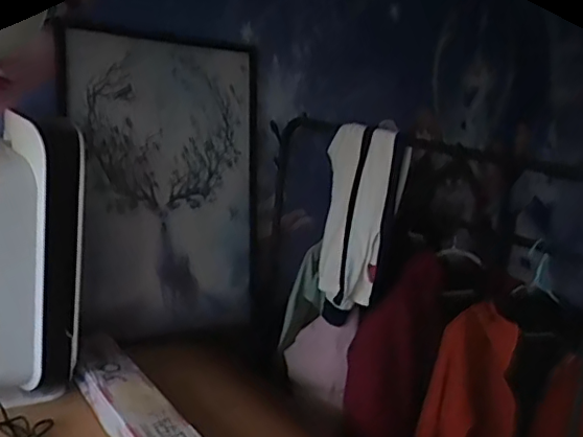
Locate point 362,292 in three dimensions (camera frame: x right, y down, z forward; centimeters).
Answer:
(15.5, 16.2, 133.2)

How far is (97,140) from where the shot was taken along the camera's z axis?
1.44m

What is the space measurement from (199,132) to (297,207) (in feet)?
1.28

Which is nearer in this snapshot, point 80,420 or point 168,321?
point 80,420

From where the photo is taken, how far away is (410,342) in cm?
128.9

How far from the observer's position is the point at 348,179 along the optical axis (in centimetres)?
135.1

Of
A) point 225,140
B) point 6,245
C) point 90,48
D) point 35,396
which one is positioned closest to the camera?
point 6,245

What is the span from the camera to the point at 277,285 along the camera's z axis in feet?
5.34

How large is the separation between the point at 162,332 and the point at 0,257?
1.585 ft

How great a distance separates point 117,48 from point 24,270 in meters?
0.62

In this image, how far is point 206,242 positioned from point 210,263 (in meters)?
0.06

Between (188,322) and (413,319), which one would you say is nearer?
(413,319)

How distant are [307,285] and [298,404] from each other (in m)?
0.36

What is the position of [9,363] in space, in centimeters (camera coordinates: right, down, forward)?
(-52.8, 27.2, 113.3)

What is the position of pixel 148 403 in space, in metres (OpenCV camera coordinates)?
(-0.266, 0.344, 1.127)

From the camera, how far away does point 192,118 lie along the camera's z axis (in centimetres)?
158.0

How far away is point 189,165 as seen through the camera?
155.5 centimetres

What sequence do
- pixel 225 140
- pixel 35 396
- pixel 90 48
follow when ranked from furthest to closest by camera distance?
pixel 225 140, pixel 90 48, pixel 35 396

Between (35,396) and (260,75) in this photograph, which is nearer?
(35,396)

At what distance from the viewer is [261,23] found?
5.580 feet

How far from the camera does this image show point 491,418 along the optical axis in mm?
1264

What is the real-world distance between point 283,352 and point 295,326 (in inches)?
2.93

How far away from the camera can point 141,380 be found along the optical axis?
120.7 cm
